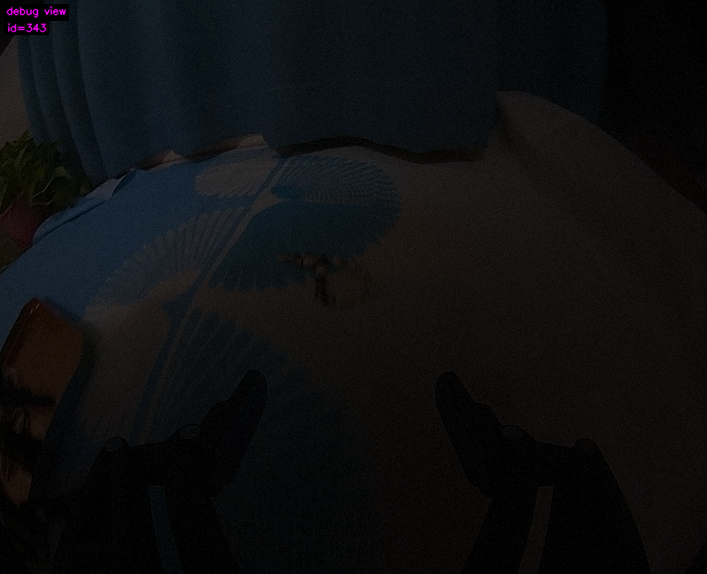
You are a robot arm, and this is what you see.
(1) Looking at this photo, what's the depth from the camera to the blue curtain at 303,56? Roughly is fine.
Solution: approximately 28 centimeters
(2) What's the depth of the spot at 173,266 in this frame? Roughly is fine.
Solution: approximately 24 centimeters
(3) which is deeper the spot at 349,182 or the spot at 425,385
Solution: the spot at 349,182
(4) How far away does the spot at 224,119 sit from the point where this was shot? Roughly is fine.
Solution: approximately 40 centimeters
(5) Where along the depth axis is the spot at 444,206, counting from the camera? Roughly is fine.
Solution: approximately 28 centimeters
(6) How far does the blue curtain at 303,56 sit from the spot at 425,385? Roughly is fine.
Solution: approximately 39 centimeters
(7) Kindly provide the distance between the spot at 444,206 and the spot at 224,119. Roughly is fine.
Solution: approximately 40 centimeters
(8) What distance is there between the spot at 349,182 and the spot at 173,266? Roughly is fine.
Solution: approximately 21 centimeters
